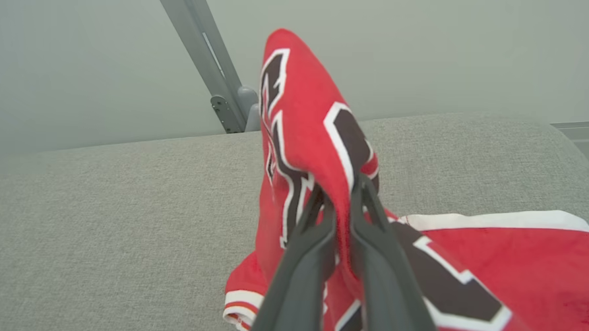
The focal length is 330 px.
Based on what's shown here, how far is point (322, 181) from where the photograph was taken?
97 millimetres

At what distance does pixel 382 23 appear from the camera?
0.558 metres

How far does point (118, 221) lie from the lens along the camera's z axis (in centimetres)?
36.5

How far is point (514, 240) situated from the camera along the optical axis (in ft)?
0.736

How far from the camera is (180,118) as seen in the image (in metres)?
0.792

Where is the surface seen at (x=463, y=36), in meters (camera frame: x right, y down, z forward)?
(0.307, -0.234, 0.553)

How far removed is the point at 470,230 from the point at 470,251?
0.054ft

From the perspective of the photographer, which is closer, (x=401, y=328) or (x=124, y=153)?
(x=401, y=328)

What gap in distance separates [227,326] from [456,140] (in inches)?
11.72

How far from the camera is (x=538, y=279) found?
0.206 m

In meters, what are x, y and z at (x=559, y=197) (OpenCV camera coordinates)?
(0.254, 0.031, 0.284)

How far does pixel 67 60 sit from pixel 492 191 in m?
0.799

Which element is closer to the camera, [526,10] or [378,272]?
[378,272]

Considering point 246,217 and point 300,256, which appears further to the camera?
point 246,217

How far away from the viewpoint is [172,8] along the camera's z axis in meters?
0.585

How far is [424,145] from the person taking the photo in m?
0.358

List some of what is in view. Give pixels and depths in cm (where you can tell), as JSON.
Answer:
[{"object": "grey metal frame post", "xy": [198, 39], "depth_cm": 62.7}, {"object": "garment", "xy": [305, 99]}, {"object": "white band", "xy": [525, 220]}]

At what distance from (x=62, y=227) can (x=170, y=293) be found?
170 millimetres
